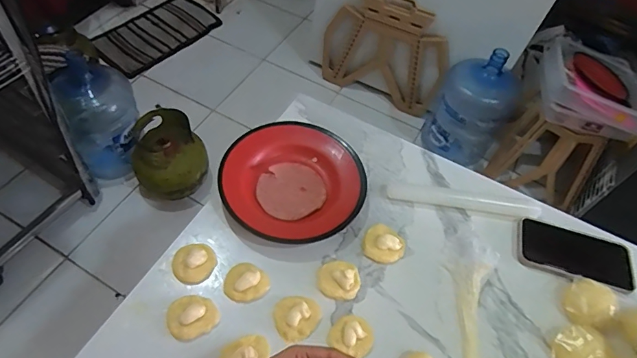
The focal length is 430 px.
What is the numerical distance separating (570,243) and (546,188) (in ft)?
3.797

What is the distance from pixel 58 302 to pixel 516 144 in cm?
164.3

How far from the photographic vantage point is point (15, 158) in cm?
153.1

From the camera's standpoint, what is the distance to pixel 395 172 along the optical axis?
27.56 inches

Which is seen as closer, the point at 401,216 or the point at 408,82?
the point at 401,216

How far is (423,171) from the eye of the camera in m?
0.708

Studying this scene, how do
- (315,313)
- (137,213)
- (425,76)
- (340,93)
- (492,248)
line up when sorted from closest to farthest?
1. (315,313)
2. (492,248)
3. (137,213)
4. (425,76)
5. (340,93)

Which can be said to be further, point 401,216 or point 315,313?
point 401,216

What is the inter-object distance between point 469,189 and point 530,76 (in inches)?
55.08

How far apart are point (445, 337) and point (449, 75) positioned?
1.275 m

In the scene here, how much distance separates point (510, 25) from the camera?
1.534 m

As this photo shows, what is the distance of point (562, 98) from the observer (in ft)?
4.602

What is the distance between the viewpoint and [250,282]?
553 millimetres

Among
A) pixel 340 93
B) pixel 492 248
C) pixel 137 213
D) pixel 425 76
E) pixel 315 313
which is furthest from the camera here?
pixel 340 93

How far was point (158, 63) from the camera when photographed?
1.948 metres

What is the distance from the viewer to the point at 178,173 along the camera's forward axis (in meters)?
1.432

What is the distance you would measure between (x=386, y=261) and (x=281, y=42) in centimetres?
180.9

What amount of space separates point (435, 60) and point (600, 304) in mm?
1342

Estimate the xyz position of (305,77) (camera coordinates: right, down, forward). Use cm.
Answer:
(-6.5, -48.7, 206.4)

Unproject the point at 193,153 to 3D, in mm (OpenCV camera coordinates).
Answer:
(-426, -88, 1435)

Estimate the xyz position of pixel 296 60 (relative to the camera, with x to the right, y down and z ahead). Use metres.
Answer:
(-0.115, -0.596, 2.142)

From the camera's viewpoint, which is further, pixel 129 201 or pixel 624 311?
pixel 129 201

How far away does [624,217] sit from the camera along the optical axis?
5.669 ft
